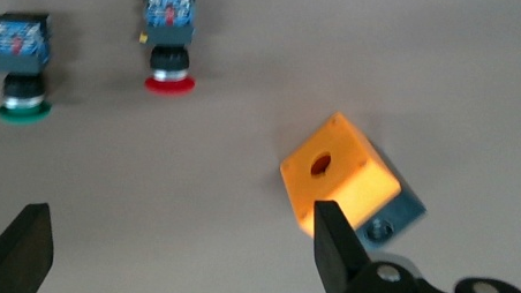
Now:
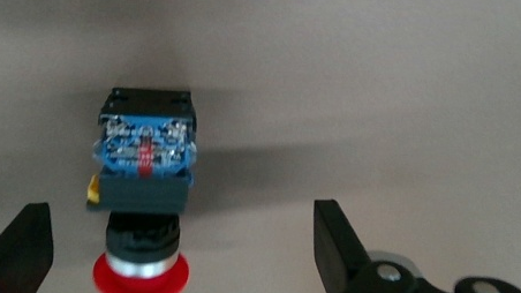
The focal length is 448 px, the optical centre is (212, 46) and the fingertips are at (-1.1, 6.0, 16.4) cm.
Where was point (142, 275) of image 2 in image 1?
[169, 77]
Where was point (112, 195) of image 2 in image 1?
[153, 36]
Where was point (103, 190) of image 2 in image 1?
[148, 34]
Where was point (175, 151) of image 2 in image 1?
[184, 12]
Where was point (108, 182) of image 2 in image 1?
[151, 30]
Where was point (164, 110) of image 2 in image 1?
out of view
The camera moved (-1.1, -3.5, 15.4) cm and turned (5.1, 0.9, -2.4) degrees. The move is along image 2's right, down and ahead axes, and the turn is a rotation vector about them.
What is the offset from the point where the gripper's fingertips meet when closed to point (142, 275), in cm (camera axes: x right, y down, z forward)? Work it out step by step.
Match in image 1: (169, 77)
Lens distortion: small
Without the rotation = (169, 77) rotated by (-5.1, -0.9, 2.4) degrees = (159, 115)
Shift in y = 115 - 275 = -160 px
Pixels from centre = 115 - 46 = 69 px
Depth = (focal length * move down - pixels from centre * move ahead) / shift = (448 * (-3.5) - 69 * 15.4) / (-160) = (-1568 - 1062.6) / (-160) = -2630.6 / (-160) = 16.4 cm
Right of the camera = (x - centre x) * depth / focal length = (142 - 212) * 16.4 / 448 = -2.6 cm
Down from the camera = (y - centre y) * depth / focal length = (275 - 46) * 16.4 / 448 = 8.4 cm
Offset = (right, down, depth) - fingertips = (-2.6, 8.4, 16.4) - (-1.1, 6.0, 16.4) = (-1.5, 2.4, 0.0) cm
Between the fingers? no
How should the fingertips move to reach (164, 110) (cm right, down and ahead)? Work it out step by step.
Match in image 1: out of view, so can't triangulate
Depth ≈ 15.5 cm
Right of the camera = (x - centre x) * depth / focal length = (164 - 212) * 15.5 / 448 = -1.7 cm
Down from the camera = (y - centre y) * depth / focal length = (110 - 46) * 15.5 / 448 = 2.2 cm
Offset = (right, down, depth) - fingertips = (-1.7, 2.2, 15.5) - (-1.1, 6.0, 16.4) = (-0.6, -3.8, -0.9) cm
Between the fingers? no
